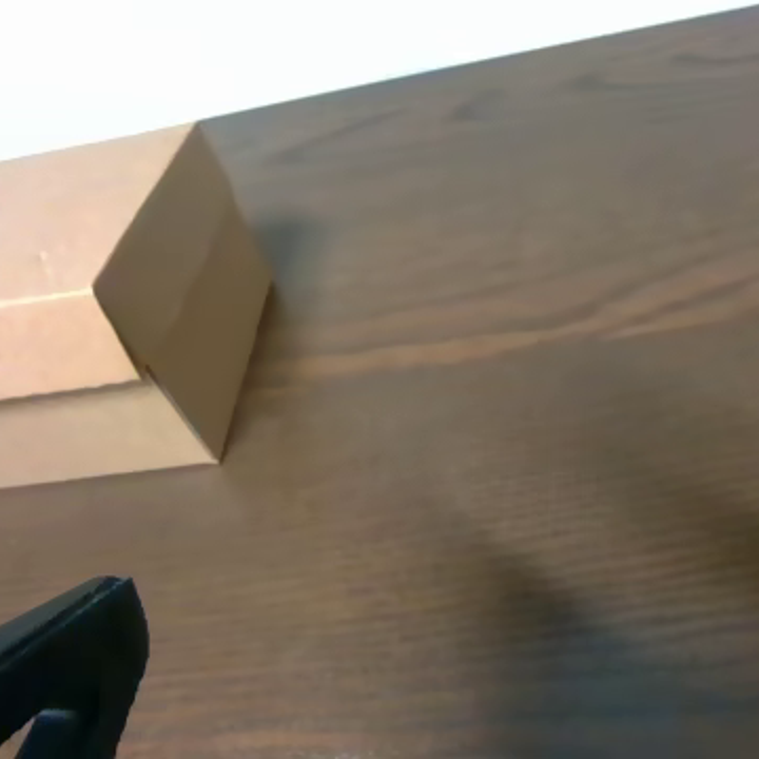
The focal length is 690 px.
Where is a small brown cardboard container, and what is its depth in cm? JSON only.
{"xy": [32, 292], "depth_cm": 23.7}
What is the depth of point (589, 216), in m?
0.39
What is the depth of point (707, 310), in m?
0.32
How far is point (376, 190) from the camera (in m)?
0.45
